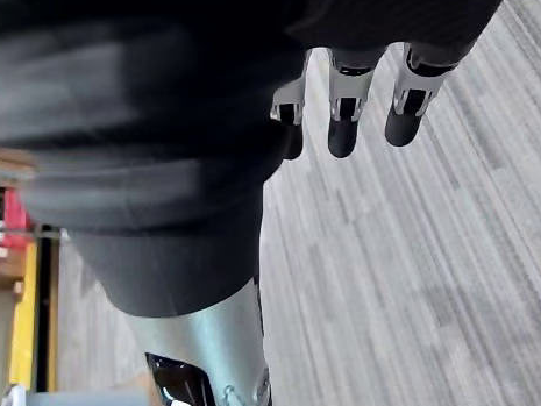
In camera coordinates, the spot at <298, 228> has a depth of 85.0 centimeters.
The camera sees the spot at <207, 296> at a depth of 6.3 centimeters.
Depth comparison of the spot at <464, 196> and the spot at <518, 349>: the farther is the spot at <464, 196>.
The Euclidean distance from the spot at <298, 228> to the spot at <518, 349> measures 49.8 centimeters.
